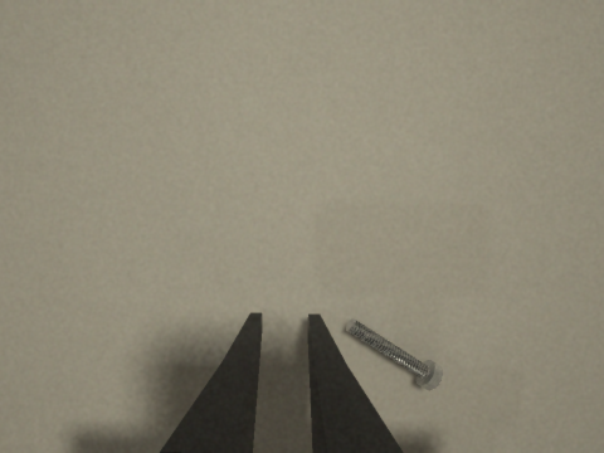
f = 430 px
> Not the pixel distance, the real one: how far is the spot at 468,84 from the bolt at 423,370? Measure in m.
Approximately 0.094 meters
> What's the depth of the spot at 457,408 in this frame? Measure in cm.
Approximately 16.0 centimeters
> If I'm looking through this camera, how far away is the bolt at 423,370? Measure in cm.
Approximately 14.8 centimeters
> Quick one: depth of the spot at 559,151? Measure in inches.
Approximately 5.6 inches
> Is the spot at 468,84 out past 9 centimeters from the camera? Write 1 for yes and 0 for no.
1
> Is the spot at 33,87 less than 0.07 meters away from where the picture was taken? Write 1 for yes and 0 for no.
0
